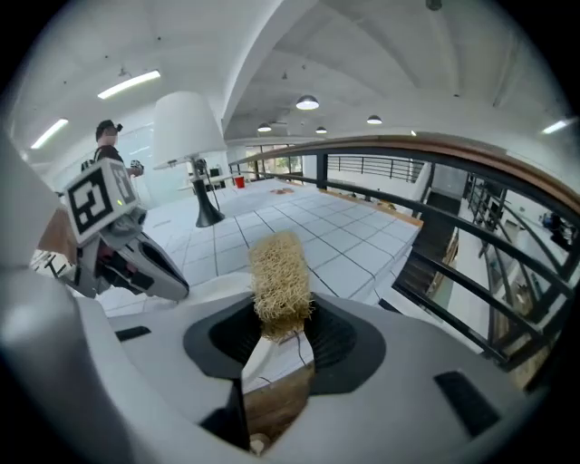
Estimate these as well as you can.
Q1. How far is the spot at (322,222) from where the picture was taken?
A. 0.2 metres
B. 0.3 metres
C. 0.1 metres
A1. B. 0.3 metres

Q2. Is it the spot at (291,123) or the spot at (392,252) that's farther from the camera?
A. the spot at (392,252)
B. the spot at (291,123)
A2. B. the spot at (291,123)

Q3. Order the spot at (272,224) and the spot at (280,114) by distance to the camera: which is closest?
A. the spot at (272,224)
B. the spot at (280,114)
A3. A. the spot at (272,224)

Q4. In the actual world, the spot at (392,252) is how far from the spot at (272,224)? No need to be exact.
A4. 0.3 metres

